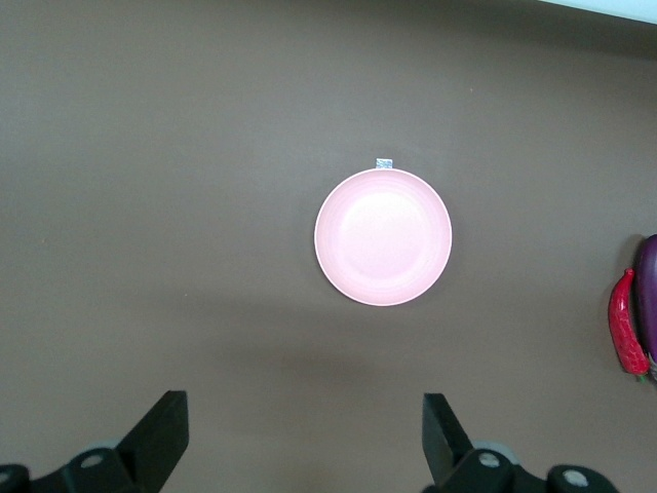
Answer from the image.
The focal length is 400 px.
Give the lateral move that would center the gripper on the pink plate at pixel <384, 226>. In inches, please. Roughly 3.4 inches to the right.
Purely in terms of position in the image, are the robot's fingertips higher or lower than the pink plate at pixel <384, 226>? In the image, the robot's fingertips appear lower than the pink plate at pixel <384, 226>.
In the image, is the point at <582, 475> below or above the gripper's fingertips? In the image, the point at <582, 475> is below the gripper's fingertips.
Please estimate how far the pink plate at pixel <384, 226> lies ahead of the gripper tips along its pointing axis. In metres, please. It's 0.433 metres.
